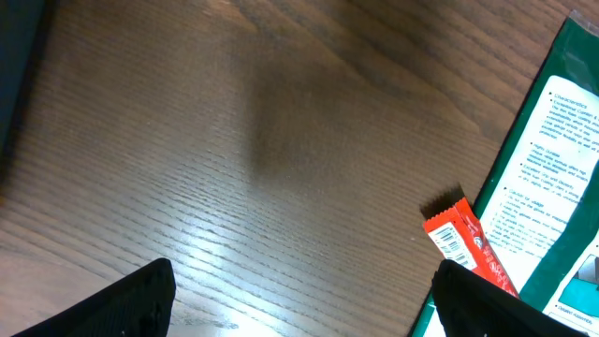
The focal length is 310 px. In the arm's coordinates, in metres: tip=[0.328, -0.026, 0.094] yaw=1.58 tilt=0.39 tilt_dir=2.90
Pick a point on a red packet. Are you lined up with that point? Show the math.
Red packet: pixel (454, 228)
Going straight down, the gripper lands at: (283, 207)
Gap right in the picture ≈ 0.107 m
Gap up in the picture ≈ -0.011 m
Picture right, in the arm's axes = (cos(yaw), sin(yaw)) = (cos(1.58), sin(1.58)) = (-0.009, 1.000)
Picture up, in the arm's axes = (-sin(yaw), cos(yaw)) = (-1.000, -0.009)
Move = gap right * picture right + gap up * picture up = 0.107 * (-0.009, 1.000) + (-0.011) * (-1.000, -0.009) = (0.010, 0.107) m
Goal = tip + move = (0.328, -0.026) + (0.010, 0.107) = (0.338, 0.081) m
Distance to move = sqrt(0.010^2 + 0.107^2) = 0.107 m
Lined up (within 0.02 m)? 0.107 >= 0.02, so no
